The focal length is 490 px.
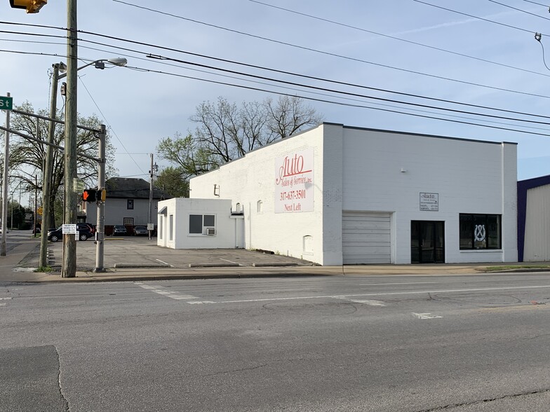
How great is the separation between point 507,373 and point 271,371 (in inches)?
111

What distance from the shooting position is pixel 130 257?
2466 centimetres

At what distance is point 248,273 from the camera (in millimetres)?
19031

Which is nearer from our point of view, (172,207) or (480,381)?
(480,381)

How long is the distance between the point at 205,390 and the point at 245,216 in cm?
2763

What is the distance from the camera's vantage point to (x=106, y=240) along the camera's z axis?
45875mm

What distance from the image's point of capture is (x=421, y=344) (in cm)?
722

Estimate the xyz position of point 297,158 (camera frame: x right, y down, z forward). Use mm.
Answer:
(1158, -2482, 25750)

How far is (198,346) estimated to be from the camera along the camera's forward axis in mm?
6922

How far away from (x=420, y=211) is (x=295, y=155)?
23.2ft

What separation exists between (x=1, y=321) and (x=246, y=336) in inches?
178

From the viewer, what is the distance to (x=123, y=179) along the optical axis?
77.9 metres

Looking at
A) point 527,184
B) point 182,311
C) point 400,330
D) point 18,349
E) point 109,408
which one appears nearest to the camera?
point 109,408

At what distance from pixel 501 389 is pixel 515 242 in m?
24.6

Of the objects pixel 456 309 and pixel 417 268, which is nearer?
pixel 456 309

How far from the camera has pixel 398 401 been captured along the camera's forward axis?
487 cm

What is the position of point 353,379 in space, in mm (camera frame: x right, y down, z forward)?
(893, 1965, 5559)

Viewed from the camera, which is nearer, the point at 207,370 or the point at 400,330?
the point at 207,370

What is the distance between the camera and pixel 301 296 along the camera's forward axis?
12344 millimetres

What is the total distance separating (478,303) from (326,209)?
40.3ft

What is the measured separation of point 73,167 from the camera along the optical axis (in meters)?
16.6

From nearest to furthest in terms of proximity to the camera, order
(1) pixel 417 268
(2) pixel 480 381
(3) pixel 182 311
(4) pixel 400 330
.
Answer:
1. (2) pixel 480 381
2. (4) pixel 400 330
3. (3) pixel 182 311
4. (1) pixel 417 268

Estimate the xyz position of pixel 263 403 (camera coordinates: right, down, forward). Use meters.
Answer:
(-0.11, 1.92, 4.78)
